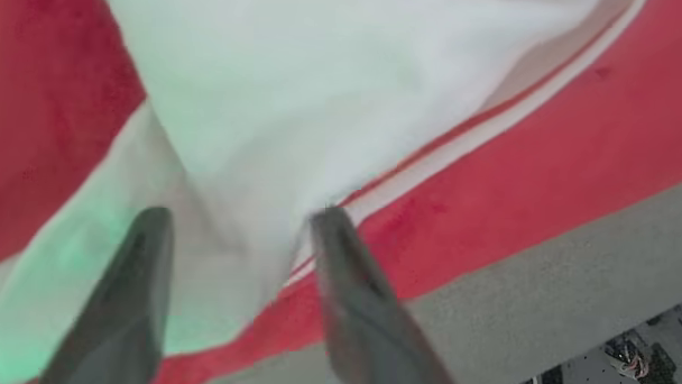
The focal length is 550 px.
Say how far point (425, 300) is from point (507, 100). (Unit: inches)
3.0 in

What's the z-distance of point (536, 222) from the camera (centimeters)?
21.4 cm

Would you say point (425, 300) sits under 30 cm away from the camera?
yep

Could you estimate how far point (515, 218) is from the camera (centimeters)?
20.8 cm

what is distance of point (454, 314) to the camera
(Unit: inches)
8.6 in

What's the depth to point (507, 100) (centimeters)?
18.1 cm

